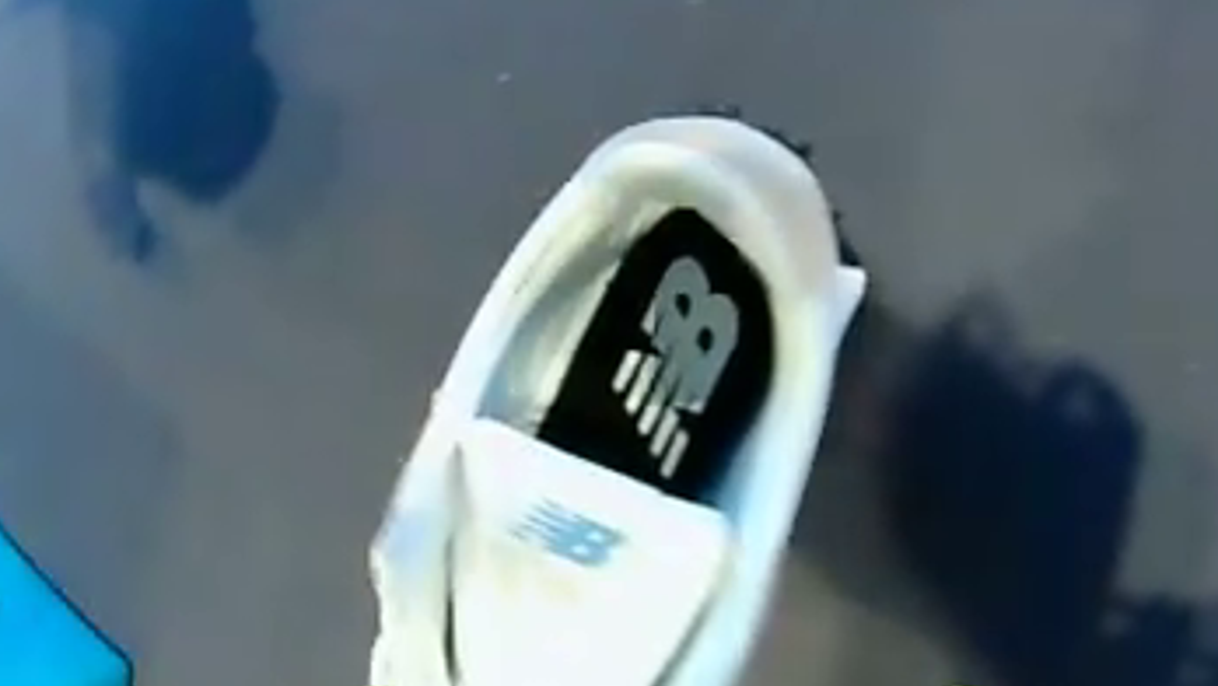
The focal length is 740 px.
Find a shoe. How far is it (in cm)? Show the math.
Pixel: (610, 512)
Edge pixels: (415, 445), (768, 590)
Apparent size = sqrt((768 - 415)^2 + (590 - 445)^2) = 382 px
Actual size ≈ 9.2 cm
Depth = focal length * actual size / apparent size = 740 * 9.2 / 382 = 17.8 cm
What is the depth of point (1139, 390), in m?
0.238
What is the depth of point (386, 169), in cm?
26.0
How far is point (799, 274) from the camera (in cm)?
15.5
